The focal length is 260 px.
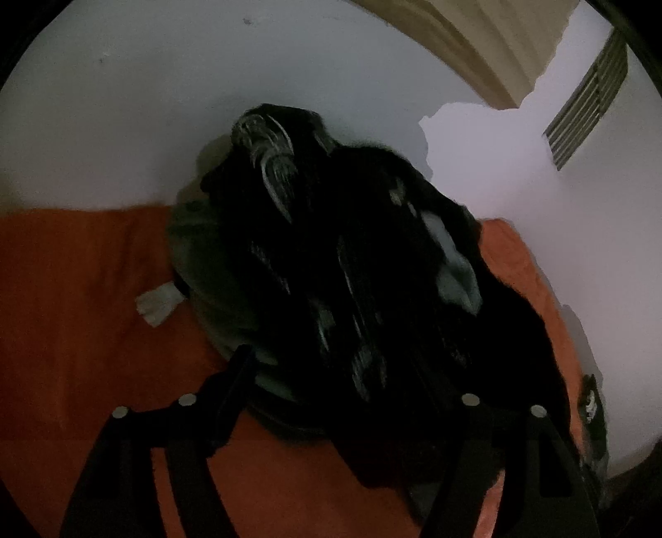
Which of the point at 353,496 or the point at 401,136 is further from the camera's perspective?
the point at 401,136

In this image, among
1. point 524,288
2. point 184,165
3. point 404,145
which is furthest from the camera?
point 524,288

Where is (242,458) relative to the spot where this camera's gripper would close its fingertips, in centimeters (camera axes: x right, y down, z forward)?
(-8.0, 13.3, 5.7)

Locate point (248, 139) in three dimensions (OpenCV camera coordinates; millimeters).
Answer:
(-70, -125, 194)

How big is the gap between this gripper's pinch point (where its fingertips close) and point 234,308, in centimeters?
8.3

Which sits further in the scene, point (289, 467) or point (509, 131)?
point (509, 131)

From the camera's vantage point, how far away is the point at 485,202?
71.0 centimetres

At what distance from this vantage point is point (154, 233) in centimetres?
28.4

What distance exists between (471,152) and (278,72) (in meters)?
0.465

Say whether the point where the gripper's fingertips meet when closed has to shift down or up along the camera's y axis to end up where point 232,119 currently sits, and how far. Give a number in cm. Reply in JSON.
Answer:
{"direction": "up", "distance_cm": 23.8}

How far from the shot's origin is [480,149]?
467 mm

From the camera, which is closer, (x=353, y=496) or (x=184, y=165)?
(x=353, y=496)

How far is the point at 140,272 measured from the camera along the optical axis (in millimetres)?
246

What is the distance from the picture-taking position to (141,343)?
0.671 ft

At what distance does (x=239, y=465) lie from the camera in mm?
182

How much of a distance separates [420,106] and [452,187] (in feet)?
0.941

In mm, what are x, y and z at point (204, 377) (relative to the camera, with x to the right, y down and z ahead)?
(-122, 95, 217)

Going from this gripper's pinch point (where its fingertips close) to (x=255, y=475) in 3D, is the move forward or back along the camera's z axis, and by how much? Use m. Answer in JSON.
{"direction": "forward", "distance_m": 0.051}

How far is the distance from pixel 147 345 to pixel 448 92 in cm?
56.0

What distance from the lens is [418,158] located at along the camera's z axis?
0.432m

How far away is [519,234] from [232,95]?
52.79 inches

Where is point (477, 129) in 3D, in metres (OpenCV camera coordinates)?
(0.323, -0.327, 0.406)

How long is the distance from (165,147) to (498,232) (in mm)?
1021

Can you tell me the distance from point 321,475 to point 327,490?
0.065 feet

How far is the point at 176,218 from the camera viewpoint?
19.7 centimetres

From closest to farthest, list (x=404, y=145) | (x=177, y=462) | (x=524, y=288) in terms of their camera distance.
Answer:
1. (x=177, y=462)
2. (x=404, y=145)
3. (x=524, y=288)

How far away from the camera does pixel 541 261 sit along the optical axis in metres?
0.935
